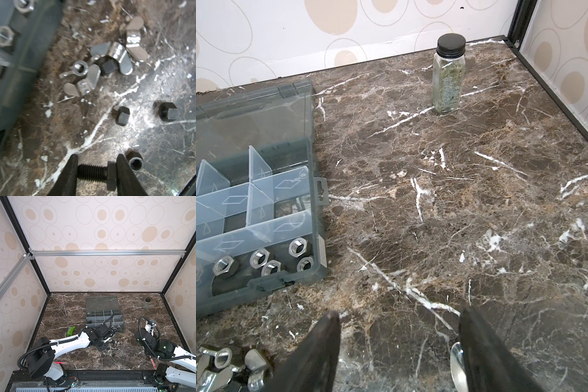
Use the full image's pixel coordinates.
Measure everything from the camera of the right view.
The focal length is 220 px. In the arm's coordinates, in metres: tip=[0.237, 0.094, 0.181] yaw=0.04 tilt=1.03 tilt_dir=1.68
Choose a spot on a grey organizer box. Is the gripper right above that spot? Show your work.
Grey organizer box: pixel (319, 217)
Spot straight below the gripper: (416, 331)
Offset right in the image ~ -0.116 m
Offset up in the image ~ 0.119 m
Image right, in the arm's axes = (cos(yaw), sin(yaw)) = (cos(0.04), sin(0.04)) = (0.999, 0.040)
Image up, in the arm's axes = (-sin(yaw), cos(yaw)) = (-0.040, 0.999)
Move = offset right * image right + offset up * image up = -0.116 * (0.999, 0.040) + 0.119 * (-0.040, 0.999) = (-0.121, 0.114) m
Target = tip + move = (0.237, 0.094) + (-0.121, 0.114) = (0.116, 0.208) m
Length of the move = sqrt((-0.121)**2 + 0.114**2) = 0.166 m
Lined up (within 0.02 m)? 0.166 >= 0.02, so no
